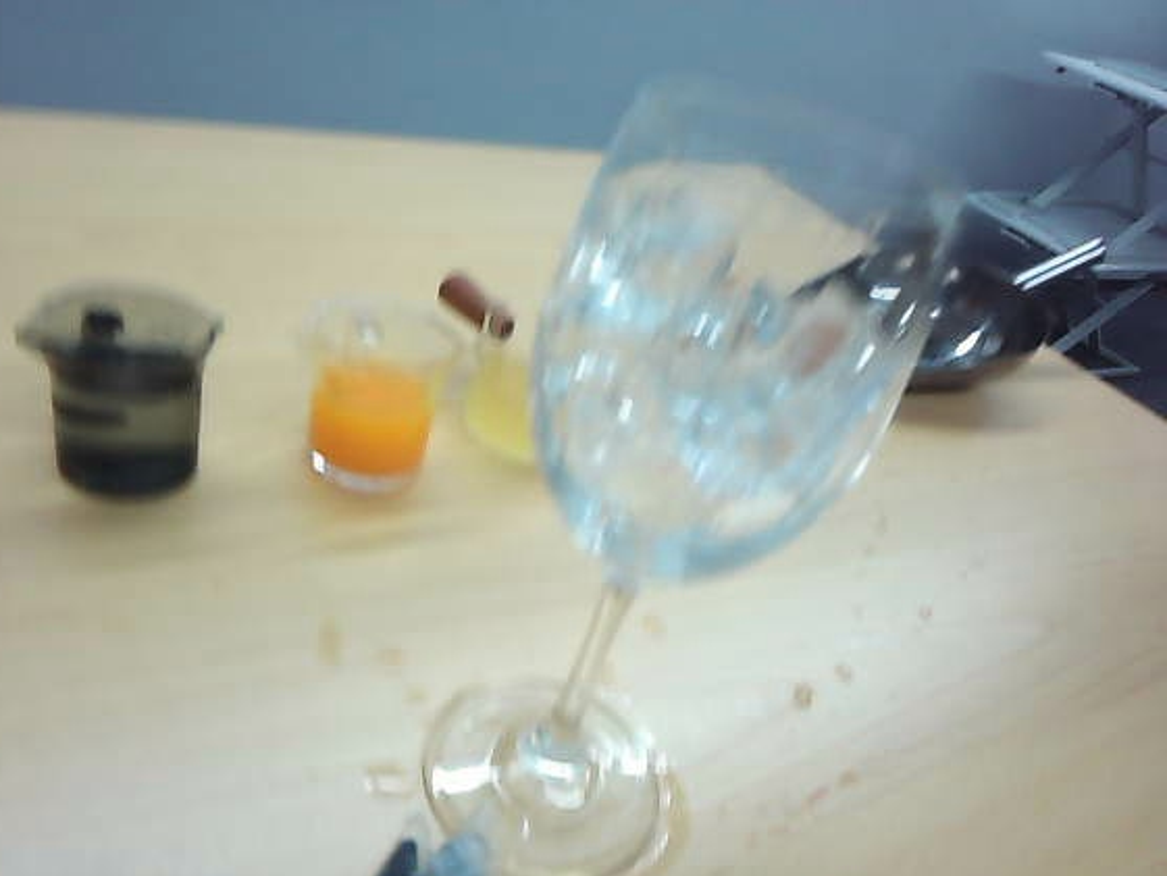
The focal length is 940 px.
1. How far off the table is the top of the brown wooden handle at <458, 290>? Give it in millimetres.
44 millimetres
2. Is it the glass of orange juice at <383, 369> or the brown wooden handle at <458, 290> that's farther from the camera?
the brown wooden handle
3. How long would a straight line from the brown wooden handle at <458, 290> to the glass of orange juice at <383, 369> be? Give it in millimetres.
92 millimetres
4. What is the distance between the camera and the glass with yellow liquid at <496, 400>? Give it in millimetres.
430 millimetres
